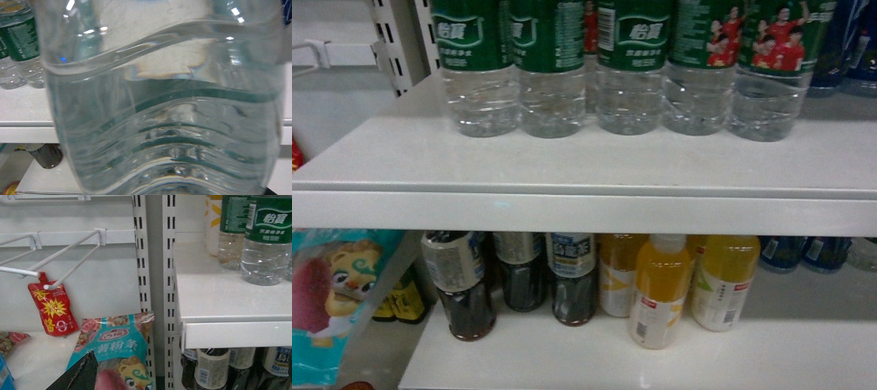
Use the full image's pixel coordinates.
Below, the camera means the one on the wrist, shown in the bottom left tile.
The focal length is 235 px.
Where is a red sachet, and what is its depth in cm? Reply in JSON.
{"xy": [51, 307], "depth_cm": 61.3}
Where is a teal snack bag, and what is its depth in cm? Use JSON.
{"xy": [121, 381], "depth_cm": 44.2}
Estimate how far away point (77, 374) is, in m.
0.082
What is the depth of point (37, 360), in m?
0.562
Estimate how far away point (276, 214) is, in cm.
28.5
